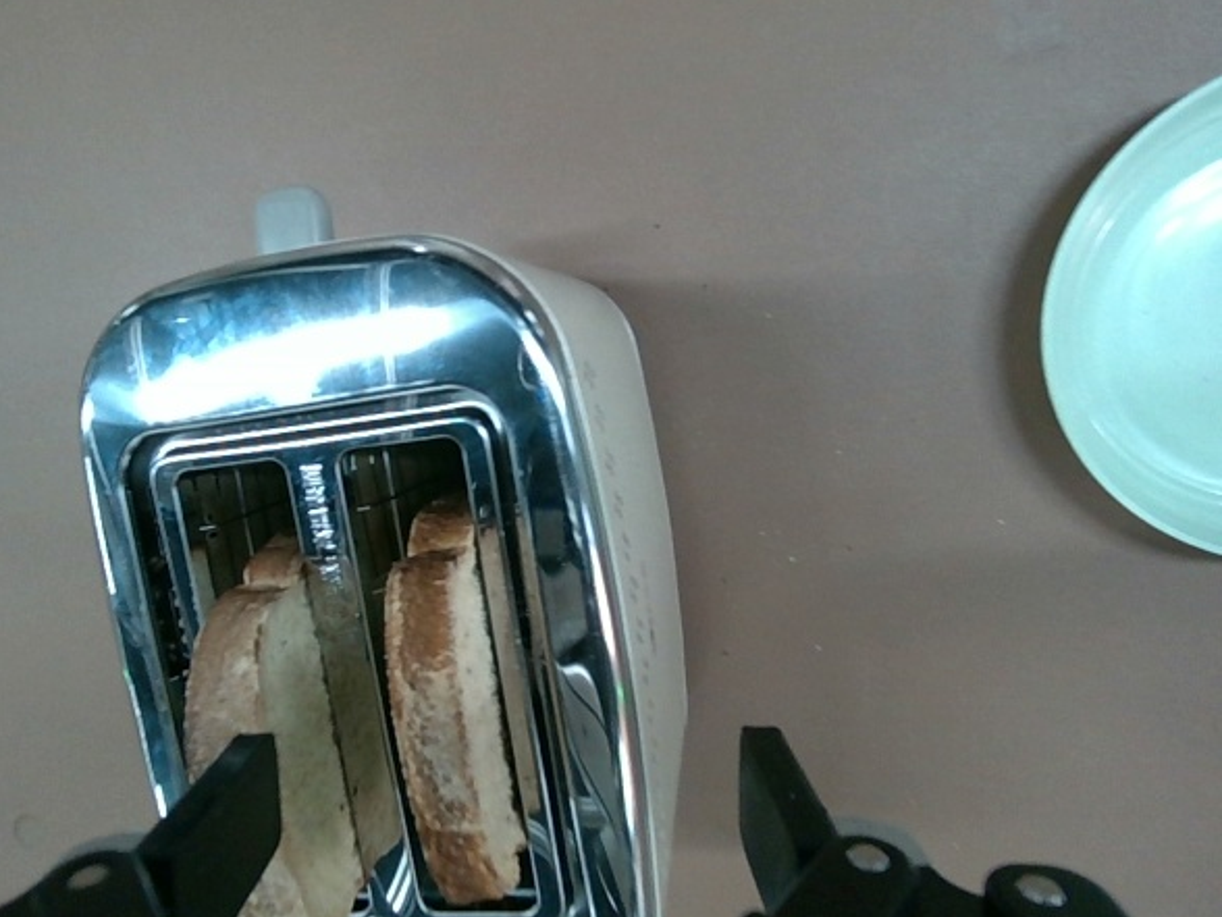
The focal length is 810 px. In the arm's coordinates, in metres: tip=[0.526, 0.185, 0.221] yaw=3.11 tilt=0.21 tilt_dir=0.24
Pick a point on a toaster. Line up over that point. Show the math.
Toaster: pixel (304, 394)
Spot straight below the gripper: (564, 651)
Error right in the image ≈ -0.068 m
Error up in the image ≈ 0.069 m
Image right, in the arm's axes = (cos(yaw), sin(yaw)) = (cos(3.11), sin(3.11)) = (-1.000, 0.032)
Image up, in the arm's axes = (-sin(yaw), cos(yaw)) = (-0.032, -1.000)
Move = error right × image right + error up × image up = -0.068 × (-1.000, 0.032) + 0.069 × (-0.032, -1.000) = (0.066, -0.071) m
New position = tip + move = (0.526, 0.185) + (0.066, -0.071) = (0.592, 0.114) m
Length of the move = √(0.066² + (-0.071)²) = 0.097 m
Lined up already (within 0.02 m)? 0.097 ≥ 0.02, so no
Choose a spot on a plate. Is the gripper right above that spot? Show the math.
Plate: pixel (1131, 306)
Spot straight below the gripper: (564, 651)
Error right in the image ≈ 0.204 m
Error up in the image ≈ 0.089 m
Image right, in the arm's axes = (cos(yaw), sin(yaw)) = (cos(3.11), sin(3.11)) = (-1.000, 0.032)
Image up, in the arm's axes = (-sin(yaw), cos(yaw)) = (-0.032, -1.000)
Move = error right × image right + error up × image up = 0.204 × (-1.000, 0.032) + 0.089 × (-0.032, -1.000) = (-0.207, -0.082) m
New position = tip + move = (0.526, 0.185) + (-0.207, -0.082) = (0.319, 0.103) m
Length of the move = √((-0.207)² + (-0.082)²) = 0.223 m
Lined up (within 0.02 m)? 0.223 ≥ 0.02, so no
